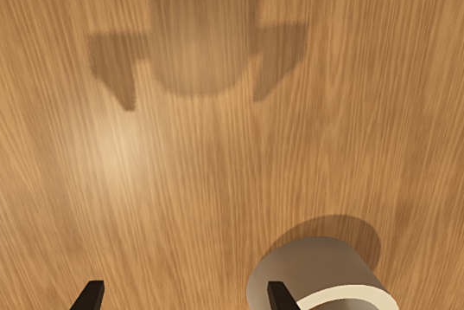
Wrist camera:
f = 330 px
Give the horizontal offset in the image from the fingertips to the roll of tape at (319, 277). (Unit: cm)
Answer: Measured sideways from the fingers, the position of the roll of tape at (319, 277) is 8.9 centimetres right.
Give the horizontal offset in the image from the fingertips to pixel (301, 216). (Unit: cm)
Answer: Measured sideways from the fingers, the position of pixel (301, 216) is 8.5 centimetres right.
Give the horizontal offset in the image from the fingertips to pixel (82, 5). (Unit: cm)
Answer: Measured sideways from the fingers, the position of pixel (82, 5) is 5.3 centimetres left.
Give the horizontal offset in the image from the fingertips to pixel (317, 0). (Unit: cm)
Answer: Measured sideways from the fingers, the position of pixel (317, 0) is 7.2 centimetres right.
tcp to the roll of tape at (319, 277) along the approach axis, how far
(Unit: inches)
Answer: Measured along the approach axis, the fingertips are short of the roll of tape at (319, 277) by 2.6 inches.
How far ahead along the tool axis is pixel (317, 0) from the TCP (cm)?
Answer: To be level with pixel (317, 0), the gripper must still advance 10.5 centimetres.
